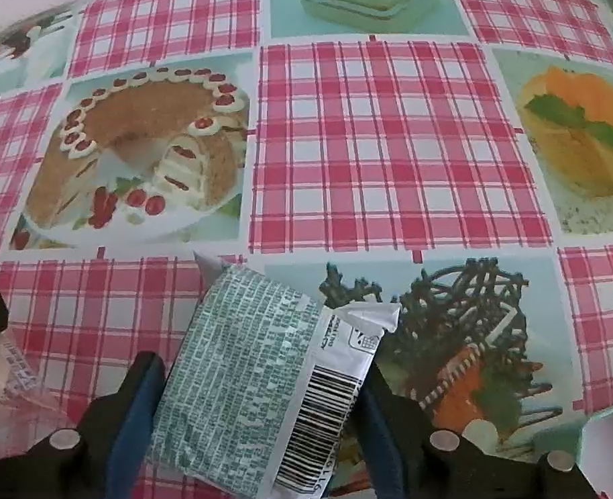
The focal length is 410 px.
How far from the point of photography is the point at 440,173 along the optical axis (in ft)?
0.539

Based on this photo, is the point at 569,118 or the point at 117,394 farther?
the point at 569,118

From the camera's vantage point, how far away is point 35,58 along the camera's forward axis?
21.6 centimetres

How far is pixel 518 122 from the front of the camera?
17.6cm

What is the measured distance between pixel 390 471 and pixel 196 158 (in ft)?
0.481

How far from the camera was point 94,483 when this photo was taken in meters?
0.061

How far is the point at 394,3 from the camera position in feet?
0.689

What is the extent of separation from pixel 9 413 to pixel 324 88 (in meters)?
0.201

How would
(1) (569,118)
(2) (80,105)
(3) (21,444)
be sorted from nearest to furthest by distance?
(3) (21,444) < (1) (569,118) < (2) (80,105)

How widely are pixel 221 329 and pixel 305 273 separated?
0.149 ft

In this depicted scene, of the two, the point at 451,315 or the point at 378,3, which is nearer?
the point at 451,315

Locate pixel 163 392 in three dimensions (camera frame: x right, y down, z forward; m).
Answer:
(-0.038, 0.039, 0.103)

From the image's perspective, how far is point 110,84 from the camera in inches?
7.96

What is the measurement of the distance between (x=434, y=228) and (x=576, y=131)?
0.108 meters

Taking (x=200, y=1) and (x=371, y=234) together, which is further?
(x=200, y=1)

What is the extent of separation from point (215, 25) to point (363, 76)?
94mm

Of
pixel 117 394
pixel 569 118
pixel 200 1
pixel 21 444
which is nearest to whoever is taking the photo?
pixel 117 394

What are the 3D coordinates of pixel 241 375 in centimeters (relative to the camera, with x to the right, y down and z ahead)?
(-1.6, 3.3, 10.4)

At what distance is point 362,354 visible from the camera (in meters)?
0.104

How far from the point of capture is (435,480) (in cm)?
7.1

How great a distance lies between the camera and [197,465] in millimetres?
96

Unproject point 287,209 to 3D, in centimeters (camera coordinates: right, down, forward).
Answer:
(-0.7, -1.5, 15.9)

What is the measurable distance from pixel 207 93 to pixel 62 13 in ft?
0.527
